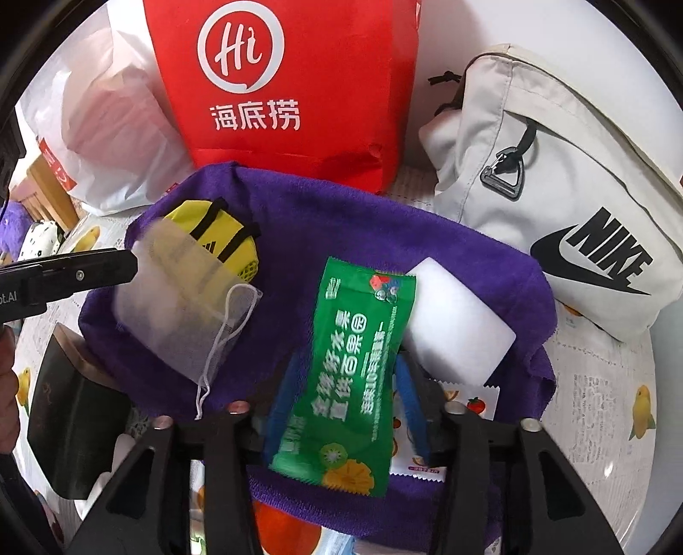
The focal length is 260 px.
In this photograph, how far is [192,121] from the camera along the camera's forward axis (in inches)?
7.49

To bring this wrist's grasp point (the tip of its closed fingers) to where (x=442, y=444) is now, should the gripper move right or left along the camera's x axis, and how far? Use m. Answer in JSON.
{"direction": "right", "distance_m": 0.026}

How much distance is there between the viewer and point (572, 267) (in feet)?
0.488

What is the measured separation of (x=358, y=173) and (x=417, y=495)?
23.4 cm

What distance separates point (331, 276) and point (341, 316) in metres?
0.025

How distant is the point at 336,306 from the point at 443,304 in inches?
2.48

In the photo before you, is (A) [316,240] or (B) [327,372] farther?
(A) [316,240]

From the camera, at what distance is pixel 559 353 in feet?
0.534

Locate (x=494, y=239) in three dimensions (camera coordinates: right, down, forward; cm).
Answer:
(11.1, -3.8, 17.3)

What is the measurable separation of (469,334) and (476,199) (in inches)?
4.12

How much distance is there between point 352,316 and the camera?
0.442ft

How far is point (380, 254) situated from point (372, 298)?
2.77 inches

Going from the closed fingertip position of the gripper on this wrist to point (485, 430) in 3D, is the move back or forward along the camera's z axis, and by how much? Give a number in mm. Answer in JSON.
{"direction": "back", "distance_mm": 69}

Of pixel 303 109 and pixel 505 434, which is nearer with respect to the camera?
pixel 505 434

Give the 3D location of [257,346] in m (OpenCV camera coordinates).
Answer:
(-0.060, 0.037, 0.165)

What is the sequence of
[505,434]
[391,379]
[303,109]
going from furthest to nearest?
[303,109], [391,379], [505,434]

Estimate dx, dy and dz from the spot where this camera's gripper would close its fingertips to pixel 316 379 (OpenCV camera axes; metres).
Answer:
(-0.016, 0.008, -0.004)

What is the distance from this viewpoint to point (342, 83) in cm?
13.5

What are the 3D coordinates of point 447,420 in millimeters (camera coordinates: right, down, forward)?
(30, 39, 68)

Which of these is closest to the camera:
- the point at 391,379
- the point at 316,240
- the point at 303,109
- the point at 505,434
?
the point at 505,434

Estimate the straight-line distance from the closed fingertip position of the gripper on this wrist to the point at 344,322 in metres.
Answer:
0.021

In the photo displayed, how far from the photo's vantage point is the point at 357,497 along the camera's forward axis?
11.6cm

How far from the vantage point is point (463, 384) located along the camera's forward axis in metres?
0.127

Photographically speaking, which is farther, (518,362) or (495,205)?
(495,205)

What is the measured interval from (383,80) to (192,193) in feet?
0.665

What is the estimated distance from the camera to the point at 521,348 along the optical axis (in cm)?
13.5

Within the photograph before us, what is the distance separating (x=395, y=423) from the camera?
132 millimetres
